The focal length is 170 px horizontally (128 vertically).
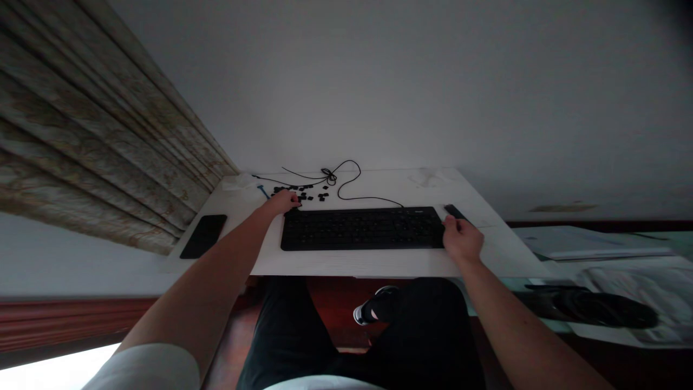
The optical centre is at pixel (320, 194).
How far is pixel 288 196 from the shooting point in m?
0.476

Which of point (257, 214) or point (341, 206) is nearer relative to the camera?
point (257, 214)

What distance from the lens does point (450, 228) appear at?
1.273ft

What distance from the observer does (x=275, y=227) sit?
18.94 inches

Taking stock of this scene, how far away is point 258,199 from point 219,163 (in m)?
0.224

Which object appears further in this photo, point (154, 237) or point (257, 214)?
point (154, 237)

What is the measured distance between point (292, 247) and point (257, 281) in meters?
0.798

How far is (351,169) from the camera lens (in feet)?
1.963

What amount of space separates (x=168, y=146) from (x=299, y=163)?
1.204 feet

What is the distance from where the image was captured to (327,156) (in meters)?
0.619

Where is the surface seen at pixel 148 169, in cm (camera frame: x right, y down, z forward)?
(-37.1, -7.2, 36.5)

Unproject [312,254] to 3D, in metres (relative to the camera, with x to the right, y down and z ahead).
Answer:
(-0.018, 0.190, 0.401)

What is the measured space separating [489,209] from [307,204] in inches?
20.08

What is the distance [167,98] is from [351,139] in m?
0.508

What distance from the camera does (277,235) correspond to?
17.88 inches

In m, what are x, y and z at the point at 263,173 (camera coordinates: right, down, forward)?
(-0.216, -0.104, 0.646)

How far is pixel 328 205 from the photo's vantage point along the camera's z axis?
0.515 meters

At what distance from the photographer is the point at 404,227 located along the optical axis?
438 mm

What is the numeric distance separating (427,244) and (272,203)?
1.304 ft

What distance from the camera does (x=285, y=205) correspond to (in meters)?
0.460
